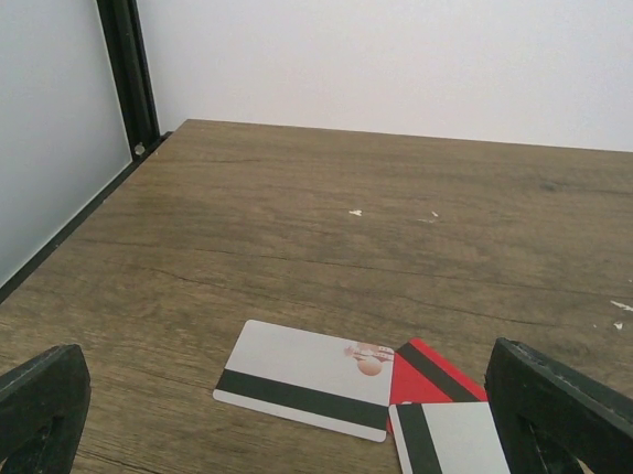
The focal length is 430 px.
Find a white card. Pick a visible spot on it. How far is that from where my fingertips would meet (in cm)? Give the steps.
Where the fingertips would meet: pixel (287, 370), depth ≈ 9.5 cm
White card: pixel (315, 379), depth ≈ 22.4 cm
Ahead = object depth − fingertip depth = 22.4 − 9.5 = 12.9 cm
Right of the fingertips ≈ 1.6 cm
Down from the fingertips ≈ 5.2 cm
Straight-line distance = √(ahead² + right² + down²) = √(12.9² + 1.6² + 5.2²) = 14.0 cm
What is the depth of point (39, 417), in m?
0.078
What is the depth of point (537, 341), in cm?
24.2
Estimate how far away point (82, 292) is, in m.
0.280
